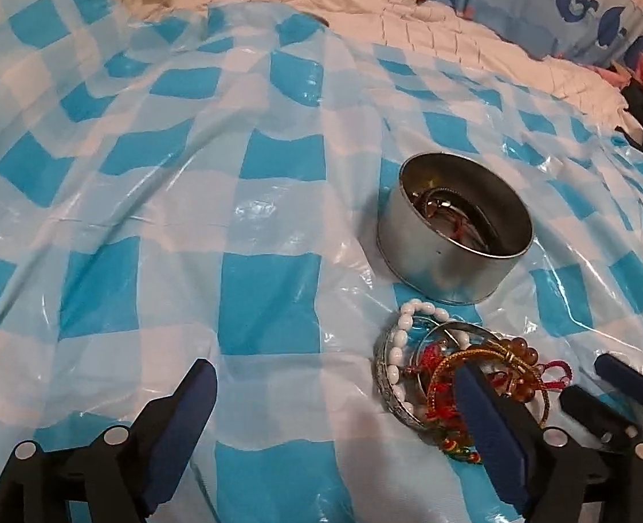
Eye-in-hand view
Q: Compute the norm of the vector from the spot at (479,21) to the spot at (228,420). I need it in inches. Answer in JSON.
A: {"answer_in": 44.0}
Q: Compute the norm of the vector from the spot at (541,398) to the spot at (141,317). I need it in inches. Answer in JSON.
A: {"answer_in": 9.1}
Q: Compute the norm of the vector from the spot at (131,263) to the spot at (392,52). I need it in inches. Answer in JSON.
A: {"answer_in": 20.8}
Q: Tell me the distance from the camera to the spot at (228,420). I need it in inches. Answer in JSON.
A: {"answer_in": 5.6}
Q: From where the camera is, is the spot at (498,418) the more distant one compared to the spot at (141,317)? Answer in JSON.
A: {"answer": false}
Q: Does the spot at (479,21) fall at a range of less than 73 inches from the camera? Answer in JSON.
A: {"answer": true}
Q: Between the spot at (392,52) and the spot at (541,398), which is further from where the shot was taken? Answer in JSON.
A: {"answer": "spot at (392,52)"}
